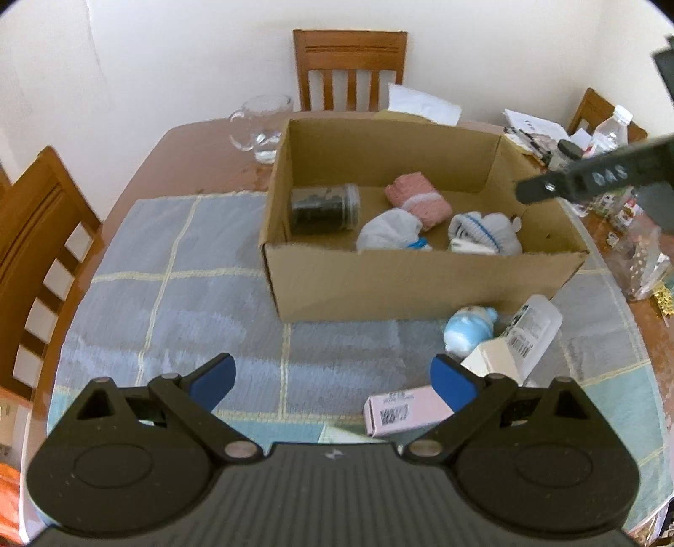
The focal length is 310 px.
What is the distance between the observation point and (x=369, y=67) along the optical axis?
859mm

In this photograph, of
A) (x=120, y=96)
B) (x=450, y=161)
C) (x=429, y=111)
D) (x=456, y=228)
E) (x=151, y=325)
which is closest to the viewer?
(x=151, y=325)

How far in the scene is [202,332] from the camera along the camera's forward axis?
27.7 centimetres

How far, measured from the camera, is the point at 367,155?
36.8 cm

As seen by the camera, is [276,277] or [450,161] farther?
[450,161]

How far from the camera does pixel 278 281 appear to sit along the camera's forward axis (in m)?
0.23

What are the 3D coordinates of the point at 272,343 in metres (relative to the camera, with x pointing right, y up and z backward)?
(-0.056, -0.053, -0.274)

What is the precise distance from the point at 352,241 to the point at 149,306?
0.23 meters

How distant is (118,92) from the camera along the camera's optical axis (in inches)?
31.85

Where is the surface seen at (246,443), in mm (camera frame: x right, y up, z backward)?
(-19, -35, -61)

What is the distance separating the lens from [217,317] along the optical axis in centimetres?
28.6

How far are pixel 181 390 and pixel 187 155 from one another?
1.714ft

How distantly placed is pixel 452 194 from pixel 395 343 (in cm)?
24.9

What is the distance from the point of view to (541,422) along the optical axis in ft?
0.20

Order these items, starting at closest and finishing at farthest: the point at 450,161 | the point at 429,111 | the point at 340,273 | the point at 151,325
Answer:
1. the point at 340,273
2. the point at 151,325
3. the point at 450,161
4. the point at 429,111

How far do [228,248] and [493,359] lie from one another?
28.6cm

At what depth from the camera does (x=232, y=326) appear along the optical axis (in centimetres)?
28.2

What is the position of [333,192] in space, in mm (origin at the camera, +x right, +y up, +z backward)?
(-2, 98, -324)

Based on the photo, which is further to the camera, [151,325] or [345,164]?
[345,164]

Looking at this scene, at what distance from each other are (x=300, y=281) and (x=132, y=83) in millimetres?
1173

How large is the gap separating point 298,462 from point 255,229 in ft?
1.08

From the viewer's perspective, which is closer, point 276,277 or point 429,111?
point 276,277

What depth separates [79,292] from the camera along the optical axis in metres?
0.30
